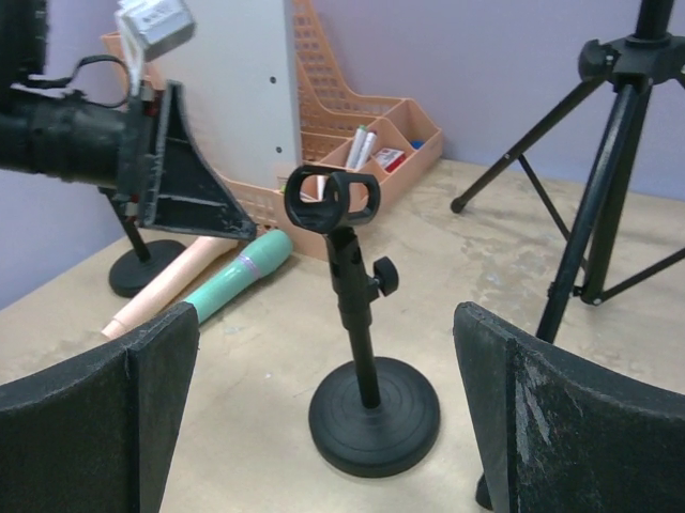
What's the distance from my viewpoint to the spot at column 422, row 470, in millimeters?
358

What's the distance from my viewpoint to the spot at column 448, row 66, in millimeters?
711

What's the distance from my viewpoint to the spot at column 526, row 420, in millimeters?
96

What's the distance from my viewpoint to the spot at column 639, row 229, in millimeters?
551

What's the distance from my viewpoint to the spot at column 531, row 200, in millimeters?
633

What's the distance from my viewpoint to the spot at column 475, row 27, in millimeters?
657

